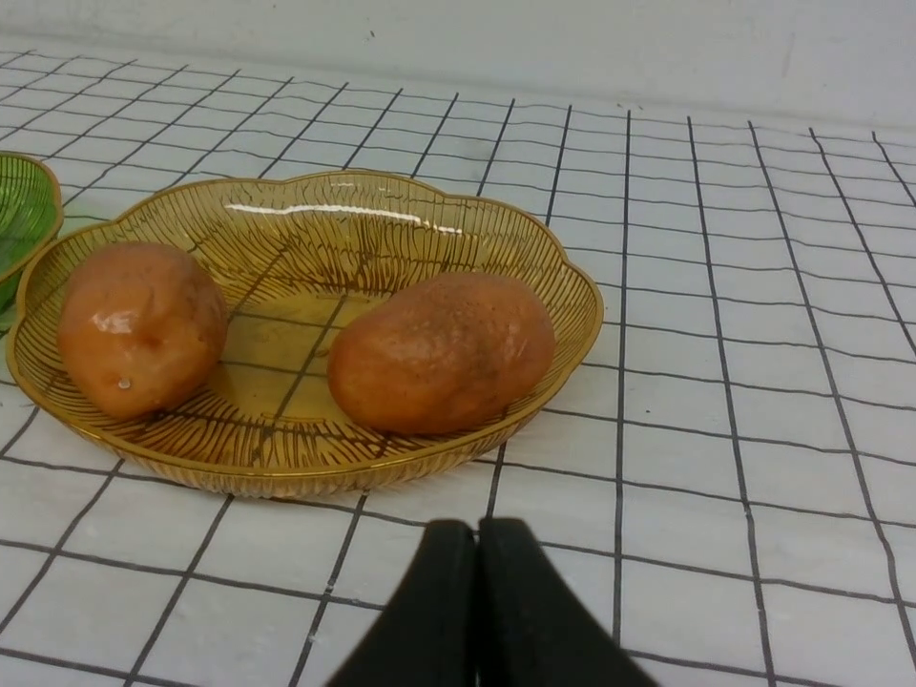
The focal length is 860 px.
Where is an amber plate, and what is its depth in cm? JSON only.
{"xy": [318, 241], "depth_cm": 47.2}
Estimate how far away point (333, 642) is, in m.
0.281
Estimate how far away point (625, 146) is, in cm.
65.7
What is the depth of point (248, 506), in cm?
32.8
